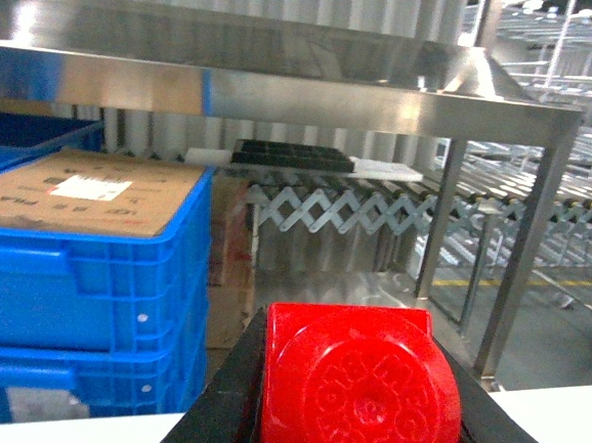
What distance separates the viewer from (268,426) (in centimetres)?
6.3

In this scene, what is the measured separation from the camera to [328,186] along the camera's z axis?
58.68 inches

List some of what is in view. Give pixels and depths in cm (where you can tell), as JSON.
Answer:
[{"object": "shelf", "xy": [268, 87]}, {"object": "red block", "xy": [357, 387], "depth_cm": 6.3}]

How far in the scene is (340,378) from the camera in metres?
0.063

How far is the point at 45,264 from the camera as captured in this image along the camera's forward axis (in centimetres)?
44.2

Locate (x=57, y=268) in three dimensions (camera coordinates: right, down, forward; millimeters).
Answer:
(-260, 52, 445)

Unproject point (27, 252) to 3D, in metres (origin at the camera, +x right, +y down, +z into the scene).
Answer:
(-0.290, 0.033, 0.439)

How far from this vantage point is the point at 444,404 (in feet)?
0.205

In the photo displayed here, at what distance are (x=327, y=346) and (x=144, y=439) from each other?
0.475 meters

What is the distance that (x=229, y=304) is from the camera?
972mm

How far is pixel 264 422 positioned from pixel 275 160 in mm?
1514

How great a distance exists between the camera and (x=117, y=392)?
0.519m

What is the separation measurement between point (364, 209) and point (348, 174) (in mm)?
172

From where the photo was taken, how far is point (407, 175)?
5.558ft

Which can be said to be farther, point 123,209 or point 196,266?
point 196,266

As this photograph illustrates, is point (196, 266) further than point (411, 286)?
No

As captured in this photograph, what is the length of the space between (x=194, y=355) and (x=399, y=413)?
74.6 centimetres

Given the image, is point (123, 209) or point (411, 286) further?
point (411, 286)
